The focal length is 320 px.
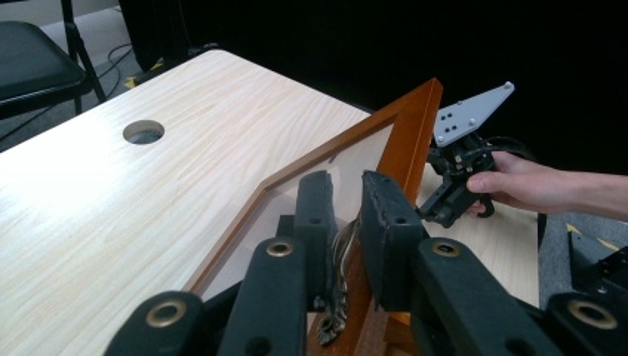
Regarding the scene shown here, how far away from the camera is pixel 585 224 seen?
1590 mm

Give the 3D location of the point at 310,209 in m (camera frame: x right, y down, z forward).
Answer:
(-0.001, 0.008, 0.087)

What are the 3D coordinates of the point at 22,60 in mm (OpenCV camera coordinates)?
(-776, -315, 852)

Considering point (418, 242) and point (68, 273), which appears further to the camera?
point (68, 273)

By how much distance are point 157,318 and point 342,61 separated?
910 mm

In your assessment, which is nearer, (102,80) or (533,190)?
(533,190)

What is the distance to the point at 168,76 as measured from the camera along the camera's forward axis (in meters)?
0.516

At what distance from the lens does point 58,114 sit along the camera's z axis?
1.377 meters

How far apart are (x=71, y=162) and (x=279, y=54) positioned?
0.755 metres

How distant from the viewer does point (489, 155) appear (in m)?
0.333

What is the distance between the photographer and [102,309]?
27.4 centimetres

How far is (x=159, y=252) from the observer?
0.317 m

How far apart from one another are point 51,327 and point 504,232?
1.634 feet

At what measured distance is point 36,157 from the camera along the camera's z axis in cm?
36.5

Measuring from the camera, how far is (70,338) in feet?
0.840

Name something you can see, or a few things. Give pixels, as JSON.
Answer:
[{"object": "small brass clasp", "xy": [341, 260]}]

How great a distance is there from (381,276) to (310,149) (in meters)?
0.390

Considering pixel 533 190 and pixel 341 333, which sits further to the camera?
pixel 533 190
